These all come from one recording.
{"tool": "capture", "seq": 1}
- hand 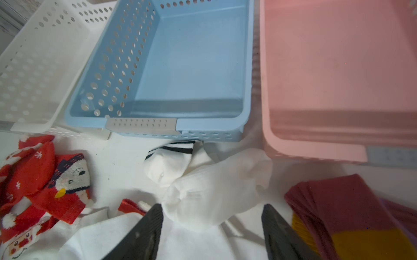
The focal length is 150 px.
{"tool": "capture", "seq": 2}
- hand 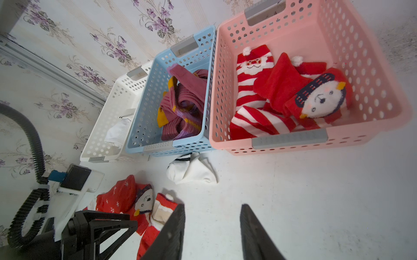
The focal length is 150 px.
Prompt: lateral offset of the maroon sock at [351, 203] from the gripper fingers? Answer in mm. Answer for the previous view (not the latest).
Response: right 116

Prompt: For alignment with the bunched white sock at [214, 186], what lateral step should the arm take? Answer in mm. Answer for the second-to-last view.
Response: right 4

